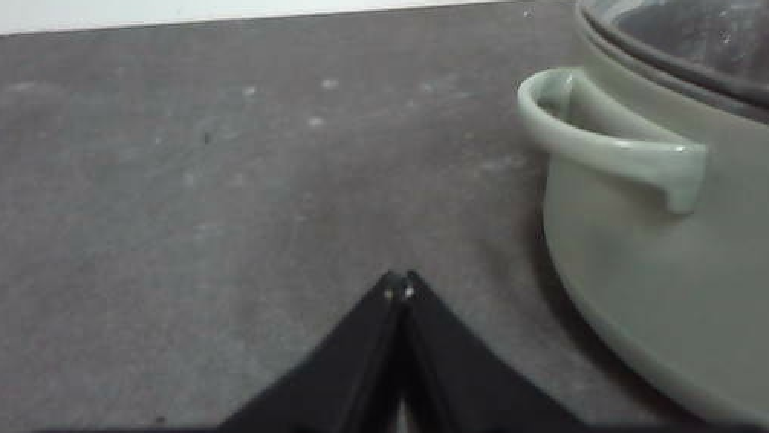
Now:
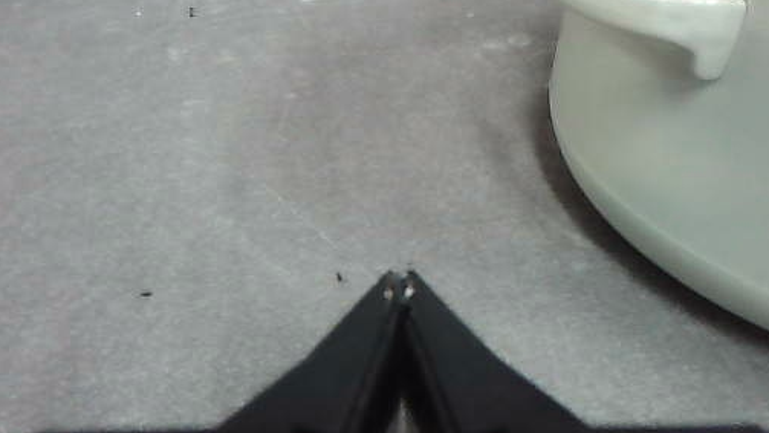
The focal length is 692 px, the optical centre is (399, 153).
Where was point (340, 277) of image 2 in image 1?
hidden
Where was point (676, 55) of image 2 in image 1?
[651, 193]
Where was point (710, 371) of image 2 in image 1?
out of view
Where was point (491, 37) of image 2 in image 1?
[488, 158]
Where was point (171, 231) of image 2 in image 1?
[185, 356]
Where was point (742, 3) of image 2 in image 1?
[704, 149]
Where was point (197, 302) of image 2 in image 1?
hidden
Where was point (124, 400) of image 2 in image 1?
out of view
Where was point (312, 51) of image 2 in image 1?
[320, 174]
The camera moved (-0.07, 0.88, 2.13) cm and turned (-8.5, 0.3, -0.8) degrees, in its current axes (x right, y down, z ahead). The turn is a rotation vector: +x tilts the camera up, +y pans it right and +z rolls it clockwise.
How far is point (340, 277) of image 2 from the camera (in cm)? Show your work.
Match in image 1: hidden, so can't triangulate
Estimated depth ≈ 26.9 cm
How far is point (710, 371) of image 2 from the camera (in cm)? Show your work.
Match in image 1: out of view, so can't triangulate
Estimated depth ≈ 23.5 cm
